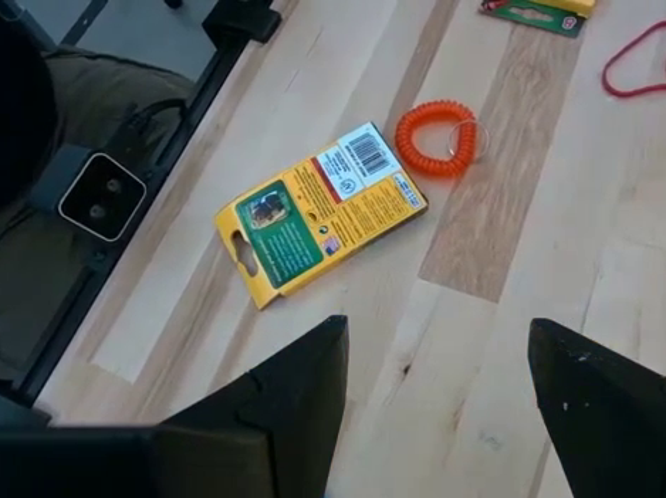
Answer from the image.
A grasp on the orange coil near x=432, y=112 requires a jaw opening of about 4.9 cm.
Looking through the camera, the orange coil near x=432, y=112 is about 28.9 cm away.
The overall length of the box near x=303, y=220 works out to 11.2 cm.
The estimated distance from the box near x=303, y=220 to the orange coil near x=432, y=112 is 10.5 cm.
